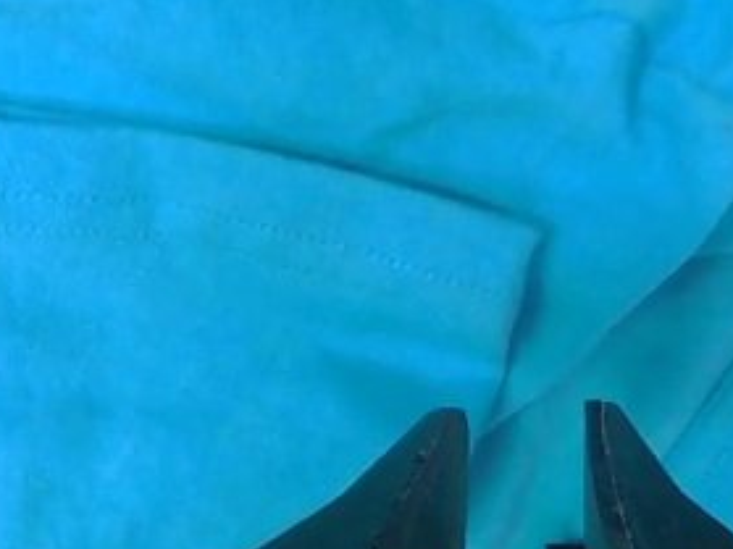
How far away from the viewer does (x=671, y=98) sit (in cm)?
16.8

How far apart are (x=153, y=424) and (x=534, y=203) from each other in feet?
0.267

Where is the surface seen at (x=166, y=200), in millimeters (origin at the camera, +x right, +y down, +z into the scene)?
(-34, -13, 190)

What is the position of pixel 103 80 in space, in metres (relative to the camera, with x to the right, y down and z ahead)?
(-0.043, -0.033, 0.185)

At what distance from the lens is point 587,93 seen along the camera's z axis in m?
0.171

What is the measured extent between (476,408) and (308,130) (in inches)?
2.28

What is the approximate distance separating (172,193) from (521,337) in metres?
0.066

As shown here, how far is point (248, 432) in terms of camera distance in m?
0.200

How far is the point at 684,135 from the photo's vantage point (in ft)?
0.552

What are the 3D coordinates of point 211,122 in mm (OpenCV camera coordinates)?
(-26, -26, 185)

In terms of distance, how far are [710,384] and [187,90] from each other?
0.352 feet

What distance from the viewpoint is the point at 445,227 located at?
0.182 meters

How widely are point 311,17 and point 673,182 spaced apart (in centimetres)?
6.6

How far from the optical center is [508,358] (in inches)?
7.40

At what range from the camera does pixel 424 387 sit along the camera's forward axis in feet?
0.627

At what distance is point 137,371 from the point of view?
0.199m

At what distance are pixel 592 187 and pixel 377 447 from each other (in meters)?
0.063

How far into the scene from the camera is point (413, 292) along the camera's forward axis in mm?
187
